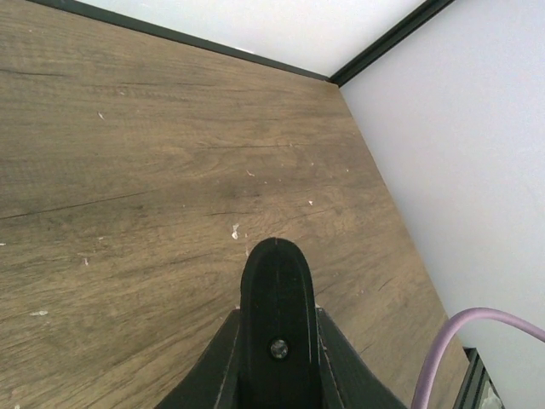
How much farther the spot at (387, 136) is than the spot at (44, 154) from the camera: 53.0 cm.
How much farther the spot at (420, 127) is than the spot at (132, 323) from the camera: 48.6 cm.
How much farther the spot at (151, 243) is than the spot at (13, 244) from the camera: 7.7 cm.
